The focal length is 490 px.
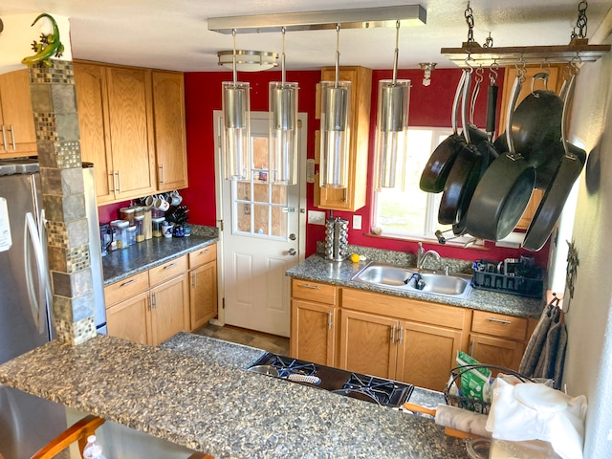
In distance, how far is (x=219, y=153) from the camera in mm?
4457

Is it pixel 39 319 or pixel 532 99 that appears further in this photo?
pixel 39 319

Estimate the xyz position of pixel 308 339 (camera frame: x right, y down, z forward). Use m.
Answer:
(0.02, 0.85, 3.76)

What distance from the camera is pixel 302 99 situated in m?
4.05

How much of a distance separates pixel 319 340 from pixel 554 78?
234 cm

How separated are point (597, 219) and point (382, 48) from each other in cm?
150

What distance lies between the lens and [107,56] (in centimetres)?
315

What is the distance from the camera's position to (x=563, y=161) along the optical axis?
1.22 meters

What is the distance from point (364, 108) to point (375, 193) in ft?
2.30

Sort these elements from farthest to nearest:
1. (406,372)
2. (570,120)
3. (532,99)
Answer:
(406,372) → (570,120) → (532,99)

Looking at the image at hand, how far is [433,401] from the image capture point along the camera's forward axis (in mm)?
2037

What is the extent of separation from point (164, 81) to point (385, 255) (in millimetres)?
2361

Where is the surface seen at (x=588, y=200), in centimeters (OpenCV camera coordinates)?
(83, -9, 144)

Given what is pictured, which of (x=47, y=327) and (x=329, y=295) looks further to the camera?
(x=329, y=295)

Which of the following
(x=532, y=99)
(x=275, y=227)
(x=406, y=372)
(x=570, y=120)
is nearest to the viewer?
(x=532, y=99)

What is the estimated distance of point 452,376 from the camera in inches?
56.1

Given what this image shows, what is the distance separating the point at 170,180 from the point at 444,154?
132 inches

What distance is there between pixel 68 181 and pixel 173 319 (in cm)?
273

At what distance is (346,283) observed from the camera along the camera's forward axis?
3512 millimetres

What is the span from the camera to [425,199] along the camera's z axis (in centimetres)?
385

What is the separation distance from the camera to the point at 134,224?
4.27 metres

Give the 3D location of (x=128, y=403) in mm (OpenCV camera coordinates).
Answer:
(-488, 477, 1353)

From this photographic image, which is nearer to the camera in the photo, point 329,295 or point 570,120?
point 570,120
